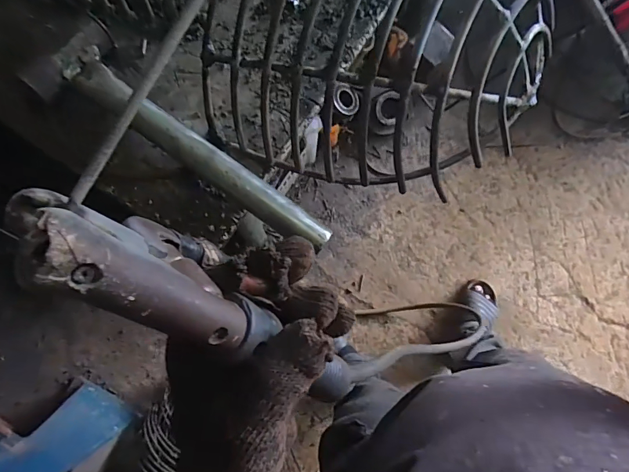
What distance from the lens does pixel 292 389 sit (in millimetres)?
200

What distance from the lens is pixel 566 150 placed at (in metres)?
1.287

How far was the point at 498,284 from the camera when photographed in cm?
122.3

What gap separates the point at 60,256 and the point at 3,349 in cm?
132.1

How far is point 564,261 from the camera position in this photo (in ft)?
4.081

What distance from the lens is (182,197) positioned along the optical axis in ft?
1.006

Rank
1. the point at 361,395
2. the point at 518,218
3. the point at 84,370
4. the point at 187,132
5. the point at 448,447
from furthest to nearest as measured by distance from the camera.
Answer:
the point at 518,218
the point at 84,370
the point at 361,395
the point at 187,132
the point at 448,447

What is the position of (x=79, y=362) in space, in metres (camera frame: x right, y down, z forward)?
(-0.649, 0.348, 1.134)

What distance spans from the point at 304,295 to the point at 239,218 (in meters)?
0.095

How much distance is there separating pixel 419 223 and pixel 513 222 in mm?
260

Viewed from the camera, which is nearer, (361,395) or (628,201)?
(361,395)

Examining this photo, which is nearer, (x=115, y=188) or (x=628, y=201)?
(x=115, y=188)

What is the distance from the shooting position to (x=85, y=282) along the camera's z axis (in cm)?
13.8

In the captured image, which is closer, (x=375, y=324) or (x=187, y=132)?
(x=187, y=132)

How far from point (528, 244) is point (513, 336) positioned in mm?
256

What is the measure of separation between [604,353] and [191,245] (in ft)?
4.373

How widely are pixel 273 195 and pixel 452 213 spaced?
41.28 inches

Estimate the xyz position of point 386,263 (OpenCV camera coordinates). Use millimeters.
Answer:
(196, 77, 1221)

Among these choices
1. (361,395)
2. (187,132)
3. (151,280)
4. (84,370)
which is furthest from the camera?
(84,370)

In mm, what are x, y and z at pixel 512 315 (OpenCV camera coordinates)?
(533, 216, 1219)

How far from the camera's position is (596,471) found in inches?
8.44

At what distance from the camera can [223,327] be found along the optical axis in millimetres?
192

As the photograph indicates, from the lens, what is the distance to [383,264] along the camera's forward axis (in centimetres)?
122.0
